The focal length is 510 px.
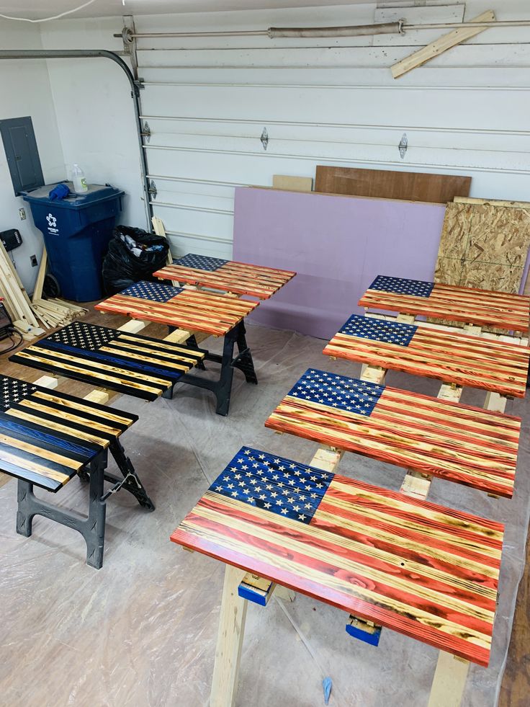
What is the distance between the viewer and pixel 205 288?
13.6ft

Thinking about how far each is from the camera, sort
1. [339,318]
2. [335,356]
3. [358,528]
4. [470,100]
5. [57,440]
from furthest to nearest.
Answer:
[339,318]
[470,100]
[335,356]
[57,440]
[358,528]

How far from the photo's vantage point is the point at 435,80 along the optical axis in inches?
159

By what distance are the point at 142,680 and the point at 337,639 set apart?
85 cm

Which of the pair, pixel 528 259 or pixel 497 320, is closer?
pixel 497 320

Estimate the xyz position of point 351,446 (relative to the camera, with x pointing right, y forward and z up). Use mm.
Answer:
(365, 2174, -394)

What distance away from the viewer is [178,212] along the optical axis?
18.3 ft

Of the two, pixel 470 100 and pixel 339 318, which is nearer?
pixel 470 100

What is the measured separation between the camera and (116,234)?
537 cm

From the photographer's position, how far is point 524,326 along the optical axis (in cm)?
328

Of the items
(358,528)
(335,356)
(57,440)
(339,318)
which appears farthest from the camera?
(339,318)

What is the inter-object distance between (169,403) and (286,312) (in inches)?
67.4

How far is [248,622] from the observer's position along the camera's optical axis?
2.38m

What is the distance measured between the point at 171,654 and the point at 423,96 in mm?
4204

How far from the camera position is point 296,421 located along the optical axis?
2338 mm

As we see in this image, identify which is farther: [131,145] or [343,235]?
[131,145]

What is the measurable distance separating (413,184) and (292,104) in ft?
4.29

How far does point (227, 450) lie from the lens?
3441mm

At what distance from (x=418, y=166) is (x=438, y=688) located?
389 cm

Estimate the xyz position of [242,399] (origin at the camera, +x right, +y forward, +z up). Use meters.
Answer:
(-0.18, 4.00, -0.36)

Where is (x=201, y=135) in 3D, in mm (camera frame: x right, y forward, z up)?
(-623, 5066, 2158)

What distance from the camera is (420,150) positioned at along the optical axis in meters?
4.29

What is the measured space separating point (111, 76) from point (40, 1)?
5.67ft
